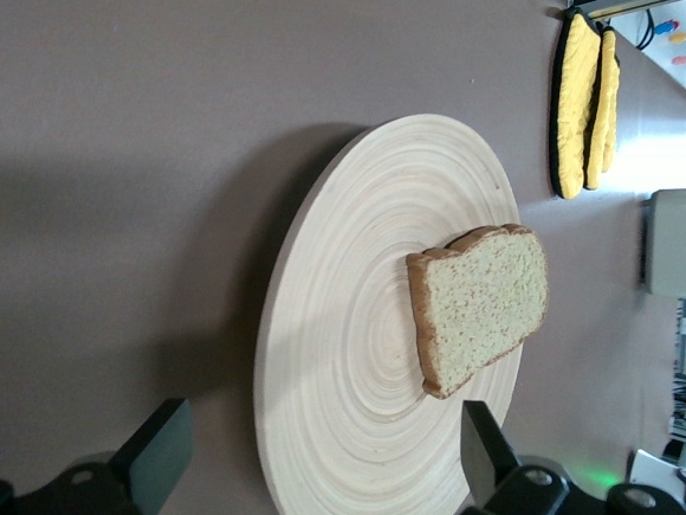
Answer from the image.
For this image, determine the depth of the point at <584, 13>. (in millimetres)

560

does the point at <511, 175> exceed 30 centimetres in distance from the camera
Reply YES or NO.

YES

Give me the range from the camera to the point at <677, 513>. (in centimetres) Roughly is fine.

9

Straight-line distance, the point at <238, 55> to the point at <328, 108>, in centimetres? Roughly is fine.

7

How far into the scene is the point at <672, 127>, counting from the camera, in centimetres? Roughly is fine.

124

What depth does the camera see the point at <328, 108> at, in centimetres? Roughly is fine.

29

